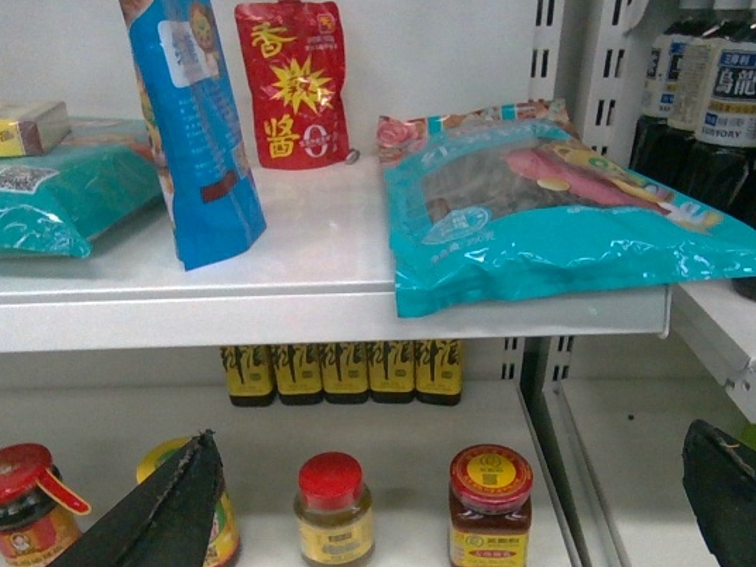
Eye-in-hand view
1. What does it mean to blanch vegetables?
boil briefly, then cool quickly
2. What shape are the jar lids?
The jar lids are round.
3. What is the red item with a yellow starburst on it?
a sauce pouch
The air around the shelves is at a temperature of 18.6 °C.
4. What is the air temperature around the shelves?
18.6 °C
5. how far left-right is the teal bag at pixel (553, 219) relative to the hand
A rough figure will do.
right by 8 cm
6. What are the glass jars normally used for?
storing food
